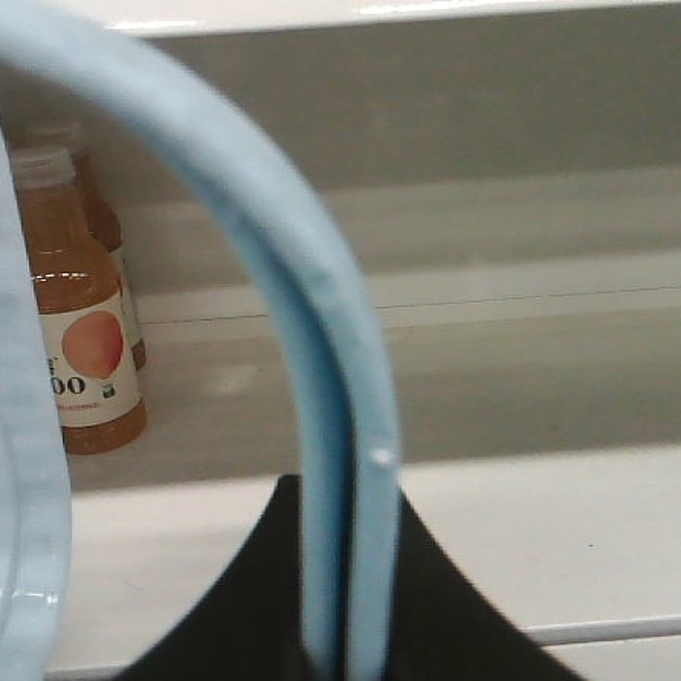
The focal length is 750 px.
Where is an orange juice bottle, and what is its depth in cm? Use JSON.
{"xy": [72, 271], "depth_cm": 46.4}
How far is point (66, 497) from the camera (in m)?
0.23
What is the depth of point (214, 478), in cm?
45.3
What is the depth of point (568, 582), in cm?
37.1
